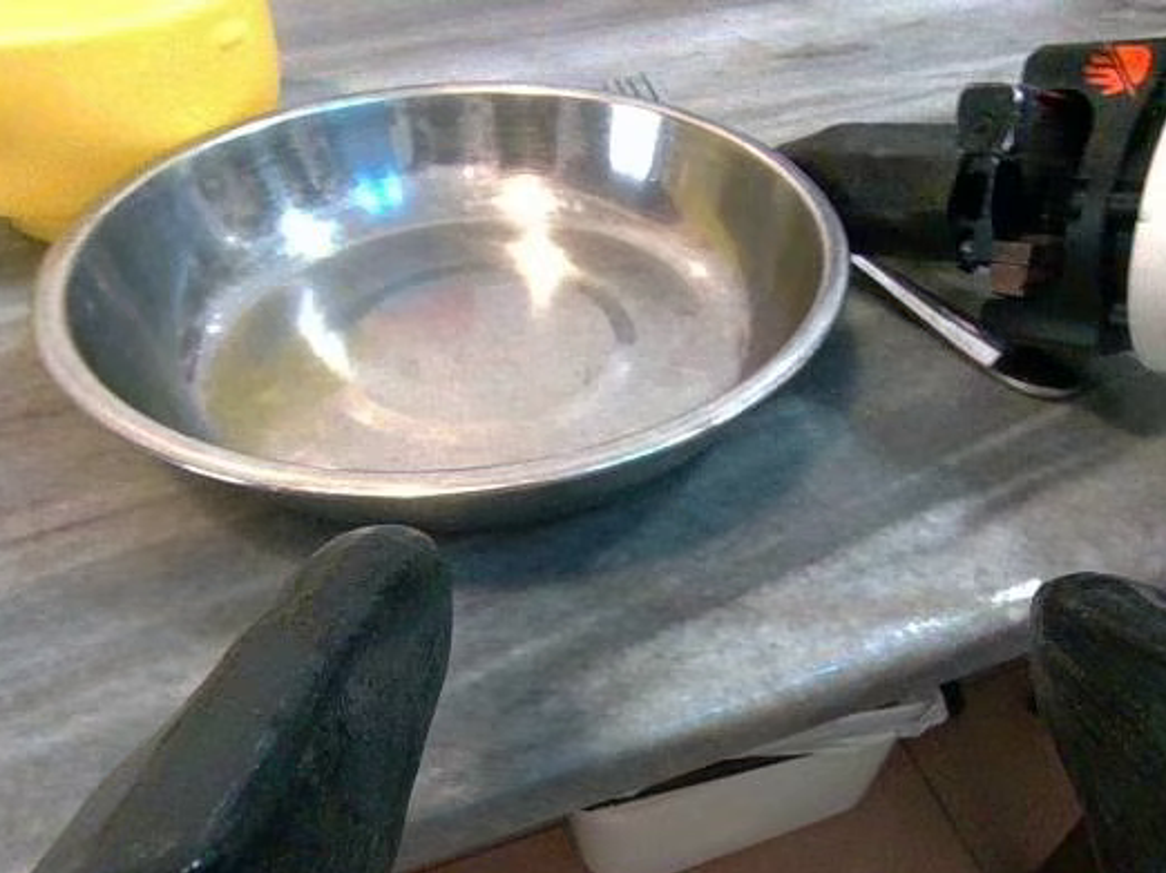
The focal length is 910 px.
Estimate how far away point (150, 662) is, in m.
0.150
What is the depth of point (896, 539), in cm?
17.5
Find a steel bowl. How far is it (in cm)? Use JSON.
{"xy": [438, 307], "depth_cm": 21.8}
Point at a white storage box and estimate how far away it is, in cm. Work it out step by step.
Pixel: (820, 780)
Edges: (583, 858), (892, 747)
Span in pixels = √((892 - 583)² + (858 - 747)²) = 328 px
Real span ≈ 28.4 cm
Distance = focal length · real span / span in pixels = 910 · 28.4 / 328 = 78.8 cm
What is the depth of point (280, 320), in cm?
20.8
